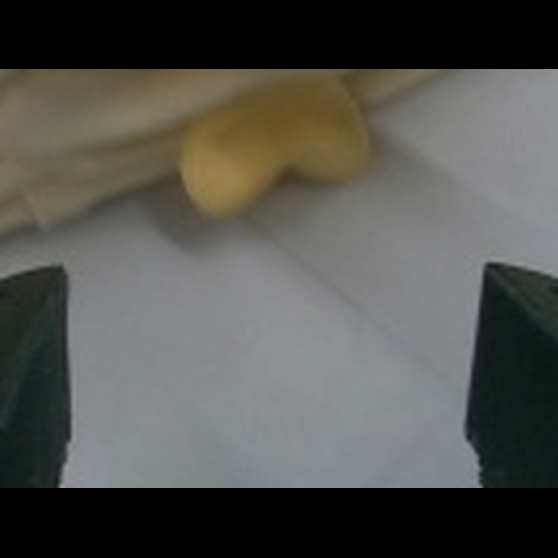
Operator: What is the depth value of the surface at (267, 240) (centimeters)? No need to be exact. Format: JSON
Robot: {"answer_cm": 20}
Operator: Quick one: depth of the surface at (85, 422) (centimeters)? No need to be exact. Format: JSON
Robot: {"answer_cm": 17}
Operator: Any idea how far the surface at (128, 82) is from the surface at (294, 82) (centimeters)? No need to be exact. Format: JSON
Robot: {"answer_cm": 4}
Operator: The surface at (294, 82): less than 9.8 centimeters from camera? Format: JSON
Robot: {"answer": false}
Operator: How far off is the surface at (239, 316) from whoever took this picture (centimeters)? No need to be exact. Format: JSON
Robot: {"answer_cm": 18}
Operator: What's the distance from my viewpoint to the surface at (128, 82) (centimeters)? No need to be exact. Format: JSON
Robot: {"answer_cm": 17}
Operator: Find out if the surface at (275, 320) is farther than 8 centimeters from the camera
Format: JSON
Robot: {"answer": true}
